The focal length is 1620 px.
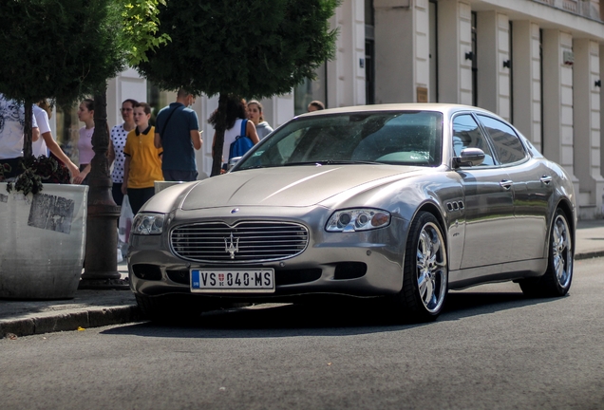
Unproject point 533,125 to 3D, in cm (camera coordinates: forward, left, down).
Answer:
(4044, -579, -199)

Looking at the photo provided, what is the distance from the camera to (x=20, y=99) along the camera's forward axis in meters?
12.4

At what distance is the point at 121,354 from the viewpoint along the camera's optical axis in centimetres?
871

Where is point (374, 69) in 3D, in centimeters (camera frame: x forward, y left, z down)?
(3427, -154, -287)

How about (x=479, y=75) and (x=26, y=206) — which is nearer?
(x=26, y=206)

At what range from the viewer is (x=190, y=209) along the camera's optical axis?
1037 cm

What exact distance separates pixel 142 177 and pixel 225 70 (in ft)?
9.12

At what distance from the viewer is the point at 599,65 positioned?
153ft

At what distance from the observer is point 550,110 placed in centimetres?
4249

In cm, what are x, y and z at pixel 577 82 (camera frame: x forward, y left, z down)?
(4469, -763, -340)

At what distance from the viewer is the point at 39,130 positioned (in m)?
14.6

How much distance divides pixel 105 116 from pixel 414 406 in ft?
27.8

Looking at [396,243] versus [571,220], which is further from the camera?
[571,220]

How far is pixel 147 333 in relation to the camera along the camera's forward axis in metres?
10.2

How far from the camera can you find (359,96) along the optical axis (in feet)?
105

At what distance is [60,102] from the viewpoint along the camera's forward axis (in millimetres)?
12565

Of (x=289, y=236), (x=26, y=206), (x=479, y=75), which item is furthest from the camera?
(x=479, y=75)

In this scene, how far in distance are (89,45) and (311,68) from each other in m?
4.65

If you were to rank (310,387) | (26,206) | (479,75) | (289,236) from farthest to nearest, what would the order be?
(479,75) → (26,206) → (289,236) → (310,387)

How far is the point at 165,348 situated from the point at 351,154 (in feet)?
10.1

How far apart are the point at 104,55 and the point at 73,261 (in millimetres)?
1592

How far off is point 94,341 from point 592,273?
923 cm

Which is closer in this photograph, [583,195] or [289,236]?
[289,236]
